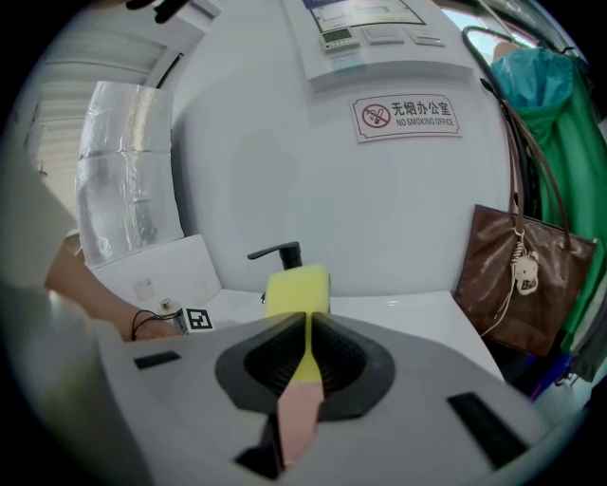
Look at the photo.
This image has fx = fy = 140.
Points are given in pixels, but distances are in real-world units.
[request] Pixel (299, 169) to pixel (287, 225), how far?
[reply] 14.8 cm
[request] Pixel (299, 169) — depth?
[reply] 33.5 cm
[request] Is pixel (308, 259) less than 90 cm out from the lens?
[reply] yes
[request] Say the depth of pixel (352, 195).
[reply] 30.9 cm
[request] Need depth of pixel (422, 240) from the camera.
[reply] 27.2 cm
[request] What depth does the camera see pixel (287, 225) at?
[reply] 38.1 cm
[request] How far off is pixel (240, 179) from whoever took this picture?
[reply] 39.5 cm
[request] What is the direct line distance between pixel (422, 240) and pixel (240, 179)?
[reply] 51.6 cm
